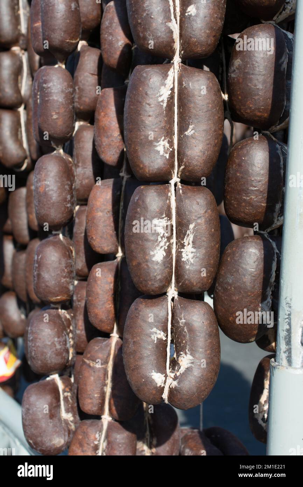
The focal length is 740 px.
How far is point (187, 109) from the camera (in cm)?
67.8
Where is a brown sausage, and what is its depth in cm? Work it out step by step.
Pixel: (162, 118)
Endpoints: (169, 179), (173, 65)
Span in pixels = √((173 - 169)² + (179 - 65)²) = 114 px
Physical span ≈ 10.5 cm
Depth = focal length · physical span / span in pixels = 740 · 10.5 / 114 = 68.2 cm
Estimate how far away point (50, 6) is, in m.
0.77
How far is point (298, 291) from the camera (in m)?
0.64
